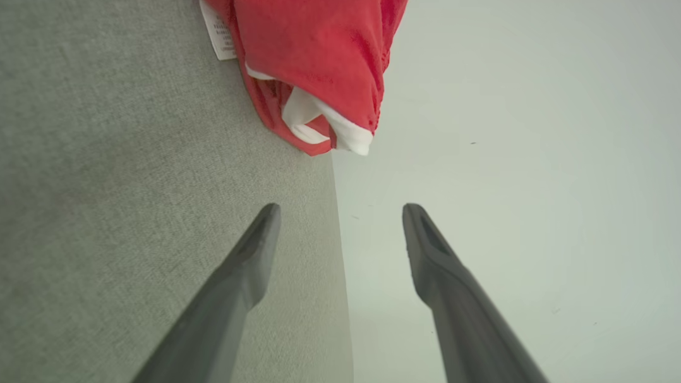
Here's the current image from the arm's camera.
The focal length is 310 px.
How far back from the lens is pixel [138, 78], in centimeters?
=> I'd estimate 11.5 cm.
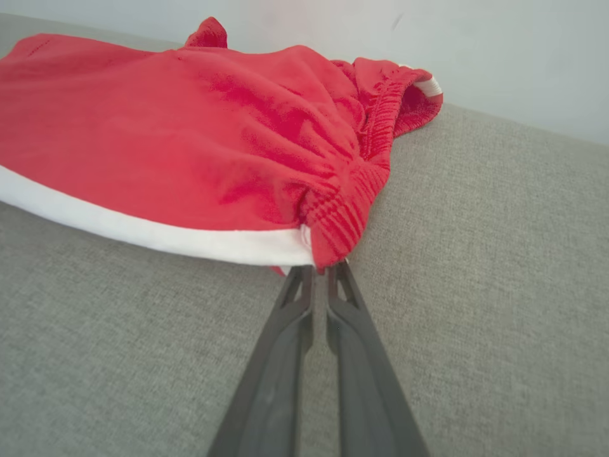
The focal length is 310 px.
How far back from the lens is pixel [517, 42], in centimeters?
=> I'd estimate 29.0 cm.
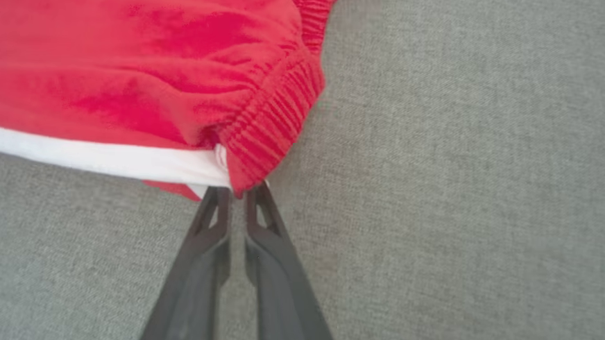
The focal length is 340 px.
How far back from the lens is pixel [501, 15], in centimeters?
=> I'd estimate 17.5 cm.
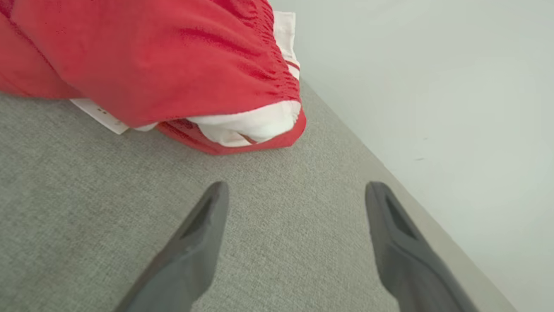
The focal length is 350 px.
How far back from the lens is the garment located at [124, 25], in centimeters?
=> I'd estimate 12.9 cm.
